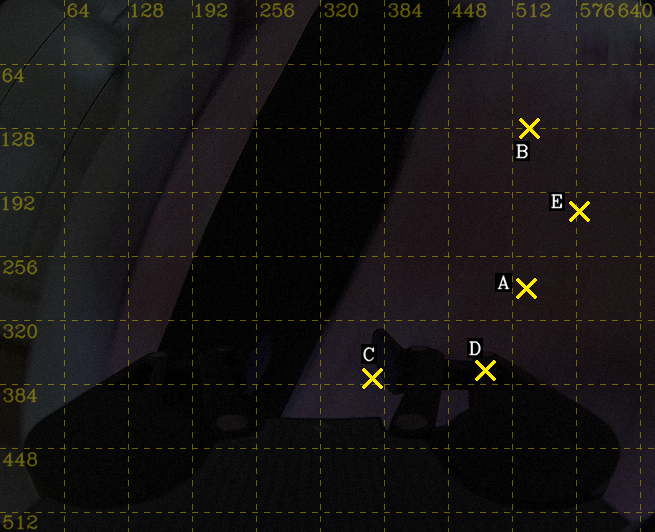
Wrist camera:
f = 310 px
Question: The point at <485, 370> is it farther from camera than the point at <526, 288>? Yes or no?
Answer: no

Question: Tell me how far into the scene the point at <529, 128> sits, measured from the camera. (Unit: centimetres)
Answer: about 14.0 cm

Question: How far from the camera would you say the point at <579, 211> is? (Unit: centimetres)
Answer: about 11.7 cm

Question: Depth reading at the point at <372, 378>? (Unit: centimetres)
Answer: about 16.6 cm

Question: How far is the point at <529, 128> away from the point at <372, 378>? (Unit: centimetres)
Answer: about 18.1 cm

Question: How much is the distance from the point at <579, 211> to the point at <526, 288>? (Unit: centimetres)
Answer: about 5.4 cm

